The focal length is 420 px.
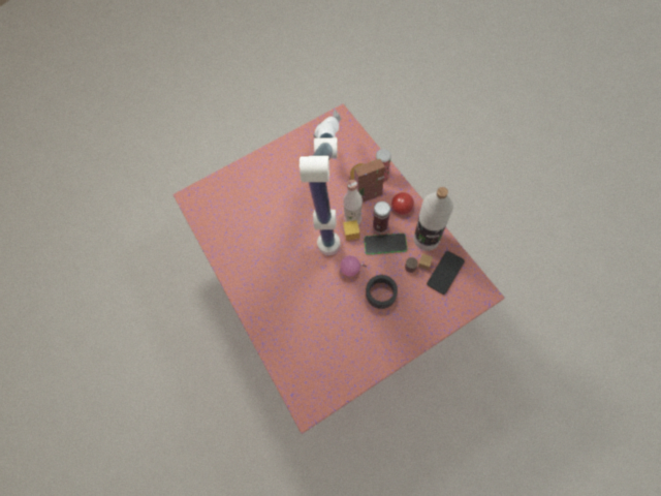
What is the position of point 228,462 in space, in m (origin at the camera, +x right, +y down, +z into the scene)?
(-0.433, 0.912, 1.809)

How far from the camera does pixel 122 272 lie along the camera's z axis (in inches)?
86.43

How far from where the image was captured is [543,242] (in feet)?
6.928

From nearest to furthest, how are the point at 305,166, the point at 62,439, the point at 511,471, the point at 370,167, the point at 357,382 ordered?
the point at 305,166 < the point at 357,382 < the point at 370,167 < the point at 511,471 < the point at 62,439

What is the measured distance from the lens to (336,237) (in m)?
1.434

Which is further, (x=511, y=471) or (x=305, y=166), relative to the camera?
(x=511, y=471)

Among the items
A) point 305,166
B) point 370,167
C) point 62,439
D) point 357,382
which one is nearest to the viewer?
point 305,166

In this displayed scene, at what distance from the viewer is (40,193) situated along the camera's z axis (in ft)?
7.953

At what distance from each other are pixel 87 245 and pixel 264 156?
1.276 metres

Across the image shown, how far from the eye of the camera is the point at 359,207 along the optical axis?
1.379 meters

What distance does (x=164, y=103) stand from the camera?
8.638 feet

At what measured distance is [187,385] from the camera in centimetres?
194.6

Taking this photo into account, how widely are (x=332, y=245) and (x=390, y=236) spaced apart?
0.679ft

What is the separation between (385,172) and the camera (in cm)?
148.7

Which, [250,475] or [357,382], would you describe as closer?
[357,382]

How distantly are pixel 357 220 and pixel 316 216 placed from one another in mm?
249

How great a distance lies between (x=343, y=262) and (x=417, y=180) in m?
1.105

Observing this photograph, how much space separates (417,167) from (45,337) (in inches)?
81.99

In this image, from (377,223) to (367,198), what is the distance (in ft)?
0.457

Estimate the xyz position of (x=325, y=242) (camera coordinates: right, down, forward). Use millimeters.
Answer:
(-15, -19, 1385)

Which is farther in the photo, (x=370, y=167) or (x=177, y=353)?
(x=177, y=353)

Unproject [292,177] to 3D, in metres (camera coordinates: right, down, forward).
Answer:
(-0.140, -0.263, 1.581)

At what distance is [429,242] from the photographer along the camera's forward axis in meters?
1.368
